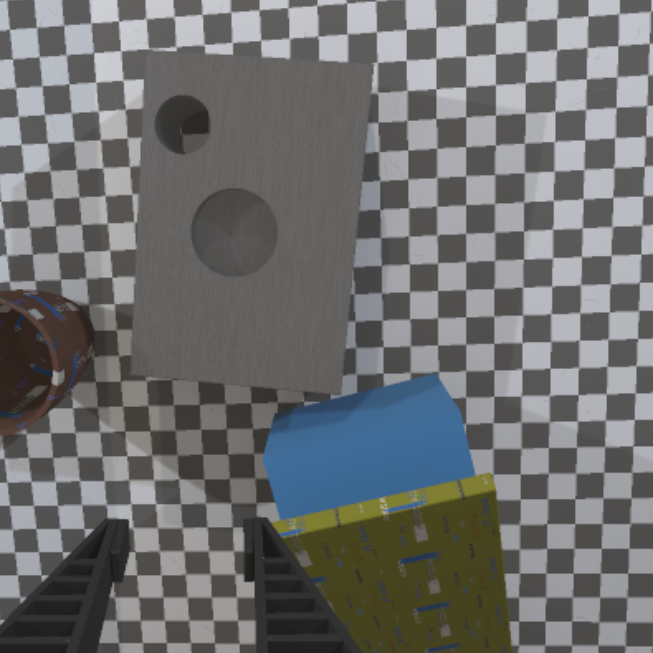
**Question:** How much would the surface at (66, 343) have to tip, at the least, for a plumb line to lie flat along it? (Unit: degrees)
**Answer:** 2

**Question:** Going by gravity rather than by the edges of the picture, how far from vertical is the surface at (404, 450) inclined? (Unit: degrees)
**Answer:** 90

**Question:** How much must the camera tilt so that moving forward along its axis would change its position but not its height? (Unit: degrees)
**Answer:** 82

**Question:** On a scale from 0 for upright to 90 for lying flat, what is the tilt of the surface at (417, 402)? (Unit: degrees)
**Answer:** 0

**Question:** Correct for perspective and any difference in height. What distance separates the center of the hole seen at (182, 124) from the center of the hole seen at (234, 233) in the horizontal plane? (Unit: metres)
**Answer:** 0.054

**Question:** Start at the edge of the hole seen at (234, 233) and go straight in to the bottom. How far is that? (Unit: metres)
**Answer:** 0.014

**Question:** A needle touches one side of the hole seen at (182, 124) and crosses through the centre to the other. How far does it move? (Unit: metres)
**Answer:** 0.026

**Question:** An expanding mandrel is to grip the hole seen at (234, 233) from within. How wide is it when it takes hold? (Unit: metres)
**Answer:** 0.041

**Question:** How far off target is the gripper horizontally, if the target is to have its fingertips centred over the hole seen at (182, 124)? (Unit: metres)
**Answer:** 0.120

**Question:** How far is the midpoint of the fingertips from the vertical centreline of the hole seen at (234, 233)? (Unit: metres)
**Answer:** 0.067

